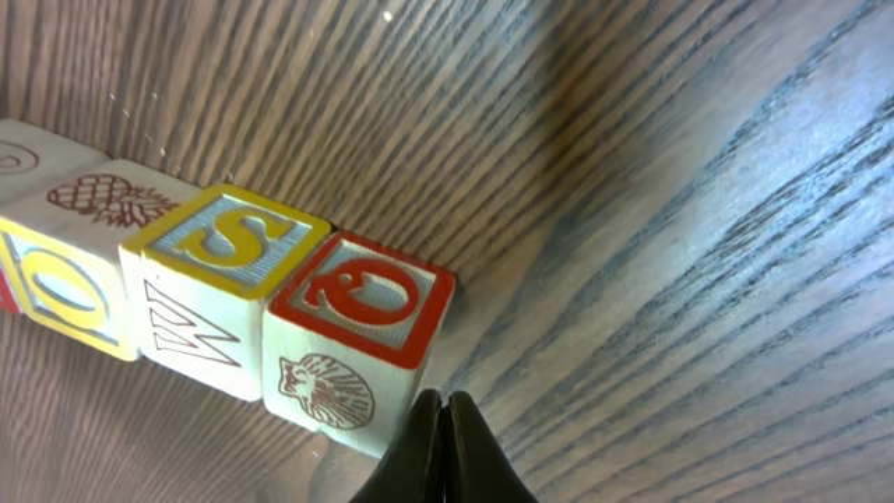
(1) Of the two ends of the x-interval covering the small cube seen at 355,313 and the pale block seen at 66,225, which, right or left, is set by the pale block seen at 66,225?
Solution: Left
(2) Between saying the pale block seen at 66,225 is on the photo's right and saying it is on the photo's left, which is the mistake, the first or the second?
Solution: The first
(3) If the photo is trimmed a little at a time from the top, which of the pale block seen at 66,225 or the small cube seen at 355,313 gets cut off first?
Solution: The pale block
